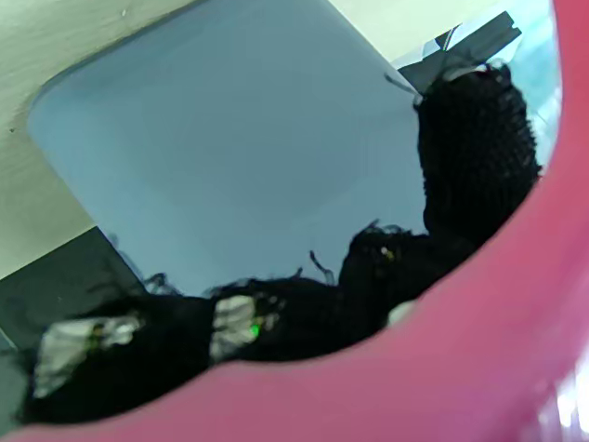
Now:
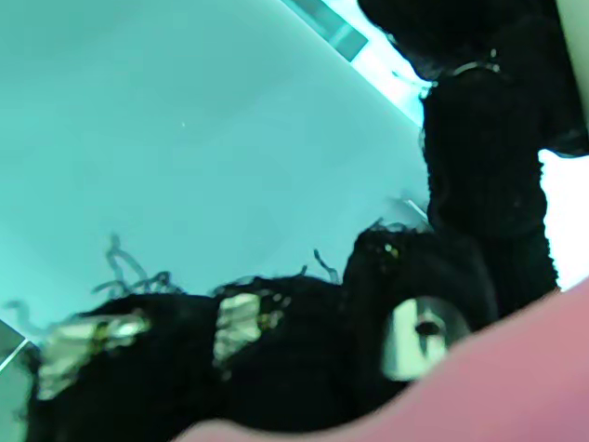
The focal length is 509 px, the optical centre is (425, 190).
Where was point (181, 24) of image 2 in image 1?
[397, 153]
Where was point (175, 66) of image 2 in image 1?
[389, 185]
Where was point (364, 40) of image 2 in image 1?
hidden
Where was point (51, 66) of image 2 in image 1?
[306, 178]
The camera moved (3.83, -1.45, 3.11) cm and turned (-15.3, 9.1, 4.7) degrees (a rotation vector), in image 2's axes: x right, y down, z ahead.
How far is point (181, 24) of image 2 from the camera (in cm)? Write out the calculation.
In image 1: (397, 153)
Lens distortion: small
Corrected for the turn = (397, 153) rotated by (15.3, -9.1, -4.7) degrees = (301, 14)
Parallax in x = 301 - 181 = 120 px
Pixels from centre = 301 - 425 = -124 px
Depth = (focal length × move right - pixels from centre × move ahead) / parallax = (509 × 3.83 - (-124) × 3.11) / 120 = (1949.47 - (-385.64)) / 120 = 2335.11 / 120 = 19.5 cm
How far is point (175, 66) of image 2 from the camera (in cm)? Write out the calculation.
In image 1: (389, 185)
Lens distortion: small
Corrected for the turn = (389, 185) rotated by (15.3, -9.1, -4.7) degrees = (296, 50)
Parallax in x = 296 - 175 = 121 px
Pixels from centre = 296 - 425 = -129 px
Depth = (focal length × move right - pixels from centre × move ahead) / parallax = (509 × 3.83 - (-129) × 3.11) / 121 = (1949.47 - (-401.19)) / 121 = 2350.66 / 121 = 19.4 cm
